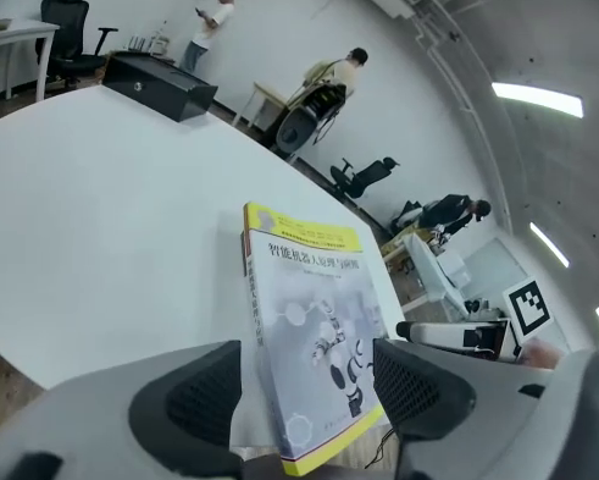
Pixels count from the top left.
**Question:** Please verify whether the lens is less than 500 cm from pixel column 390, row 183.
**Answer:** yep

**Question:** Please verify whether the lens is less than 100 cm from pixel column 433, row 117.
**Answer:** nope

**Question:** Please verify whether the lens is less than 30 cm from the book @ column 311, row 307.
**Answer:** yep

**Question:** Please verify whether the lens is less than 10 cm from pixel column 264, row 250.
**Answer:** nope

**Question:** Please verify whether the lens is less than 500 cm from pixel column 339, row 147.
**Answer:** yep

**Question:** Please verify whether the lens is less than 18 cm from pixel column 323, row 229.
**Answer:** nope

